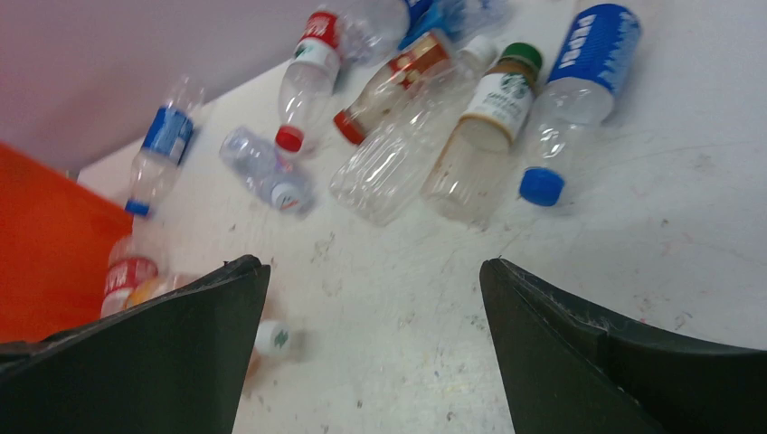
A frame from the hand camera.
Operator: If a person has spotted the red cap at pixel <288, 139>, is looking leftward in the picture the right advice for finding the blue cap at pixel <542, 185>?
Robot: no
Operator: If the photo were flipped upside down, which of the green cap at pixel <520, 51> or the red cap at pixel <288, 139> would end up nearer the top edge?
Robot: the red cap
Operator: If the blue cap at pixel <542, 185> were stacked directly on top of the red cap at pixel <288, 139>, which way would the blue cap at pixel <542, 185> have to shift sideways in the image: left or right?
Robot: left
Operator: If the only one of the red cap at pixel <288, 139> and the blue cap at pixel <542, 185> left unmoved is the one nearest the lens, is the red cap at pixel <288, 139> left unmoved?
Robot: no
